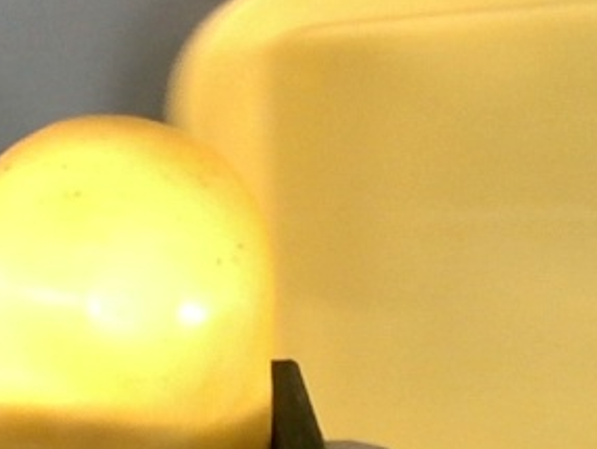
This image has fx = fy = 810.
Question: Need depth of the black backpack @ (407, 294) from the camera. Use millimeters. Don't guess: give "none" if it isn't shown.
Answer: none

Question: How far does the camera sit from the tray @ (543, 247), in millimeters? Don't guess: give "none" if it isn't shown.
Answer: 273mm

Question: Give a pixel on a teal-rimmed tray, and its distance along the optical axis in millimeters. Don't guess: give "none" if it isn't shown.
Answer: none

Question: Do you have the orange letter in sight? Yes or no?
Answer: No

